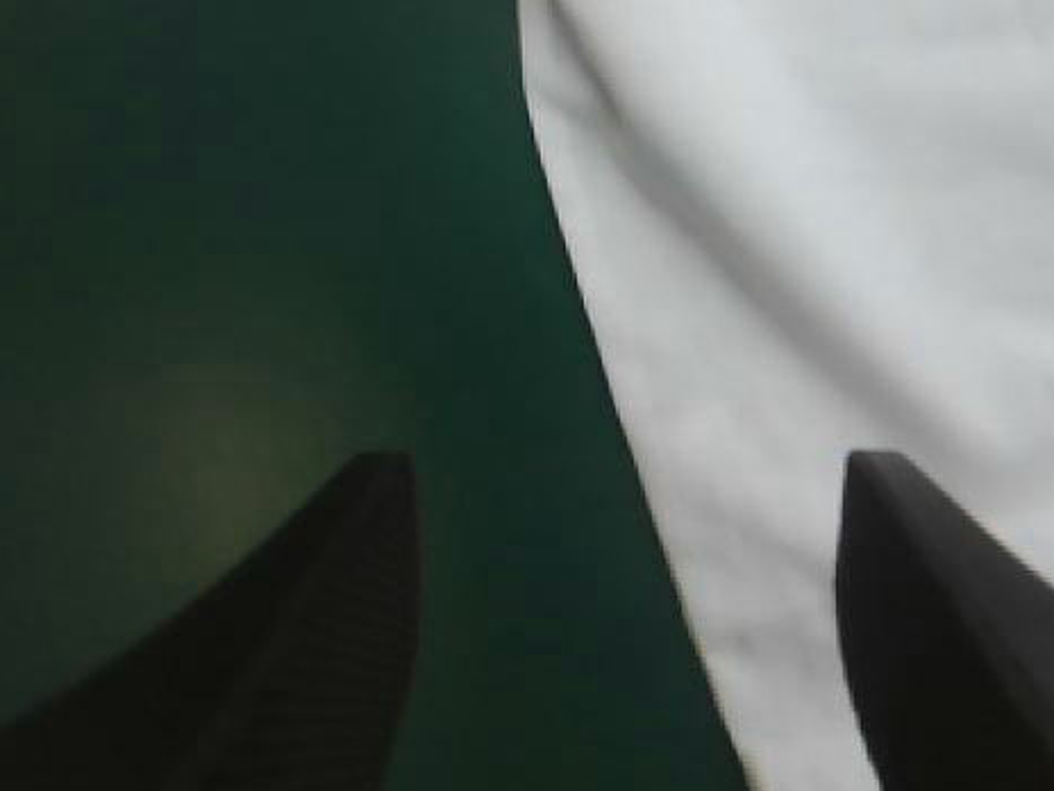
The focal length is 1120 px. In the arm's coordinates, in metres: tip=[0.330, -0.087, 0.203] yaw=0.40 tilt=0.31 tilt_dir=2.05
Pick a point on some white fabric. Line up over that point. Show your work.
White fabric: at (943, 57)
Spot straight below the gripper: (646, 351)
Error right in the image ≈ 0.063 m
Error up in the image ≈ 0.060 m
Image right, in the arm's axes = (cos(yaw), sin(yaw)) = (cos(0.40), sin(0.40)) = (0.921, 0.389)
Image up, in the arm's axes = (-sin(yaw), cos(yaw)) = (-0.389, 0.921)
Move = error right × image right + error up × image up = 0.063 × (0.921, 0.389) + 0.060 × (-0.389, 0.921) = (0.035, 0.080) m
Goal = tip + move = (0.330, -0.087) + (0.035, 0.080) = (0.365, -0.007) m
Length of the move = √(0.035² + 0.080²) = 0.087 m
Lined up already (within 0.02 m)? 0.087 ≥ 0.02, so no
